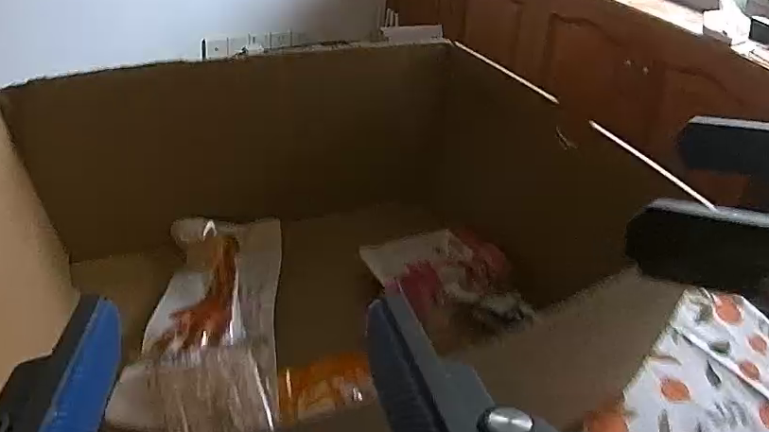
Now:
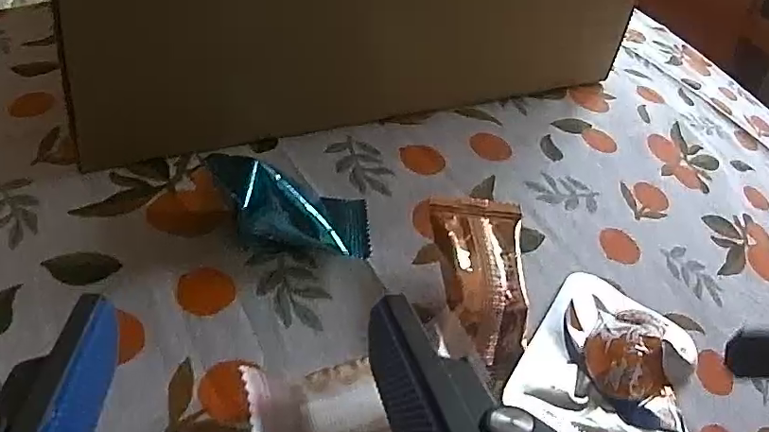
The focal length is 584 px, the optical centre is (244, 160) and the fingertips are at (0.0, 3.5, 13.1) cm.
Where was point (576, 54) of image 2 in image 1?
[595, 388]
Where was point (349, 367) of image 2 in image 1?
out of view
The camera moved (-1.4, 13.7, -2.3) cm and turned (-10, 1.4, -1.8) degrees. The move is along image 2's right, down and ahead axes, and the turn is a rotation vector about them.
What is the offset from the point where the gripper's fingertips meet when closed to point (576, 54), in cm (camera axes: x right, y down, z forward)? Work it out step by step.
Match in image 1: (595, 388)
Lens distortion: too large to triangulate
Depth ≈ 27.4 cm
Right of the camera ≈ 17.9 cm
Down from the camera ≈ -5.7 cm
From the fingertips = (right, down, depth) - fingertips = (17.9, -5.7, 27.4) - (0.0, 3.5, 13.1) = (17.9, -9.2, 14.3) cm
Between the fingers? no
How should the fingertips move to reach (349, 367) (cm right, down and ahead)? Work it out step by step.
Match in image 1: out of view, so can't triangulate
Depth ≈ 14.7 cm
Right of the camera ≈ 2.8 cm
Down from the camera ≈ 5.5 cm
From the fingertips = (right, down, depth) - fingertips = (2.8, 5.5, 14.7) - (0.0, 3.5, 13.1) = (2.8, 2.0, 1.6) cm
Between the fingers? no
